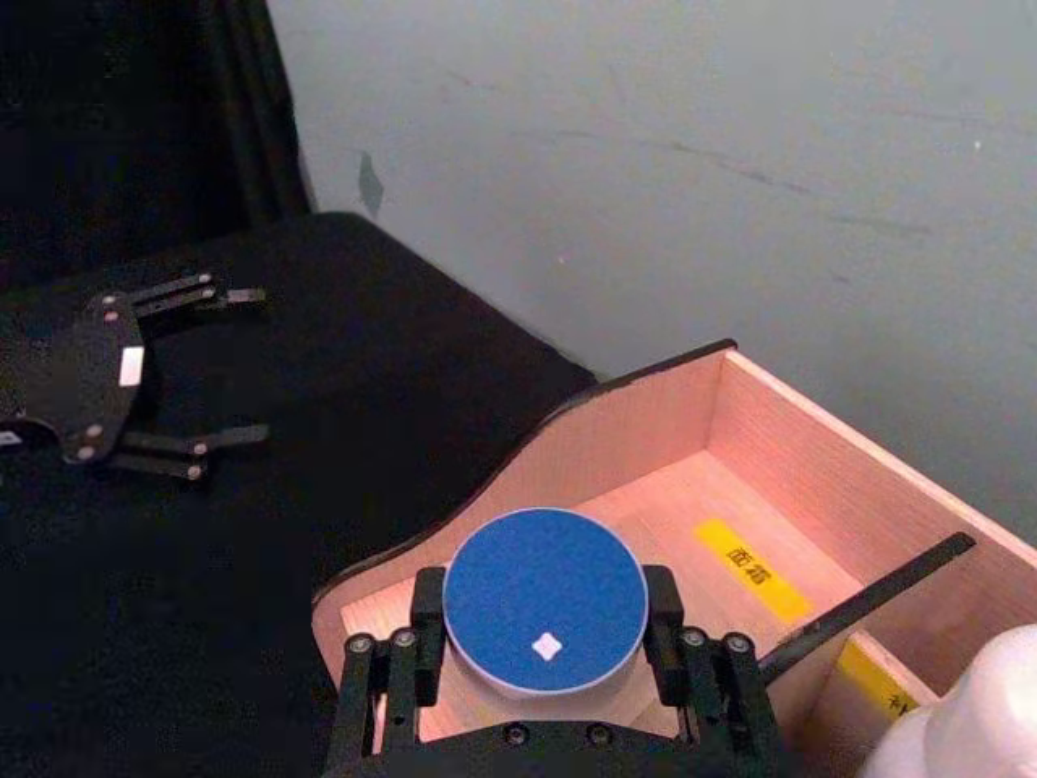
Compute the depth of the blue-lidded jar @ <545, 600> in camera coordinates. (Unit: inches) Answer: 5.6 in
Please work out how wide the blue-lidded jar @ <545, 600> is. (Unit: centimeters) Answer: 4.6 cm
